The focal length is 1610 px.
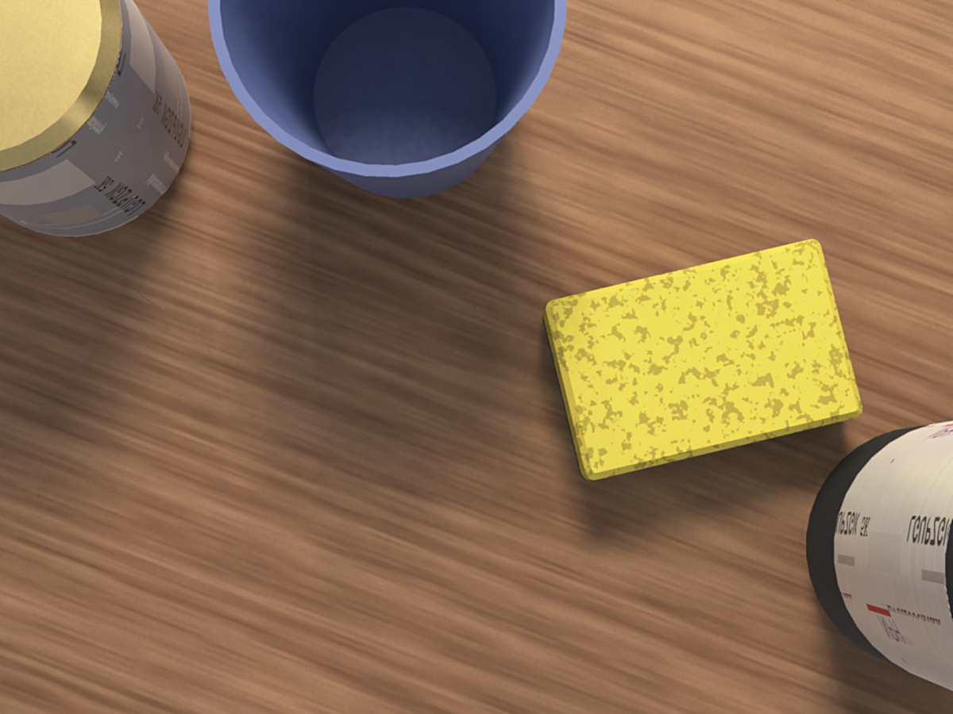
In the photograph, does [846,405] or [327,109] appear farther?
[327,109]

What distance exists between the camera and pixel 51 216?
47.1 centimetres

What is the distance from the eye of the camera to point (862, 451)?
49.1cm

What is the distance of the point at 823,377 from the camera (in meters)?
0.481

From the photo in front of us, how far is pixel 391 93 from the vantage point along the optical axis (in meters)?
0.513

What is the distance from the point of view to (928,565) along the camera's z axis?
1.208ft

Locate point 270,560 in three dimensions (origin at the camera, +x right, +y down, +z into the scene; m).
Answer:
(-0.064, 0.064, 0.505)

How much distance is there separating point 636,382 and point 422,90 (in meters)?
0.118

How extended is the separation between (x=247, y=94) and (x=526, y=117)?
13.0 centimetres

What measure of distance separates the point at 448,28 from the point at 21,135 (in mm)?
160

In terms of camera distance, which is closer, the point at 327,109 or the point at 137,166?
the point at 137,166

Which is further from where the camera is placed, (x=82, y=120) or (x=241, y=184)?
(x=241, y=184)

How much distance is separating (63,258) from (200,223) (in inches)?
1.76

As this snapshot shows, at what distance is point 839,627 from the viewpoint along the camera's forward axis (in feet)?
1.634

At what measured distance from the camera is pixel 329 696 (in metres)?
0.501

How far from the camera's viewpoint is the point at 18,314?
0.511 metres

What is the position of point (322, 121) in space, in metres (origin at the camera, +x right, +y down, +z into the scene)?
(-0.049, -0.075, 0.512)
